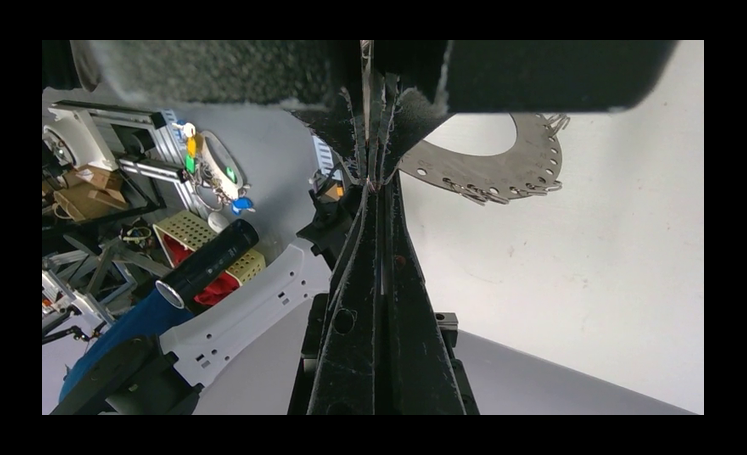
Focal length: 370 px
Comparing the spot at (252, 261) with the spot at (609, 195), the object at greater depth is the spot at (252, 261).
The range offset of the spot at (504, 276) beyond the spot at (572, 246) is 8 cm.
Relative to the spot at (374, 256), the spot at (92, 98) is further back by 73 cm.
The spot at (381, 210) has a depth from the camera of 16 cm.
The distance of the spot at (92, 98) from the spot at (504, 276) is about 103 cm.
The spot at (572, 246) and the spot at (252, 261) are 62 cm apart.
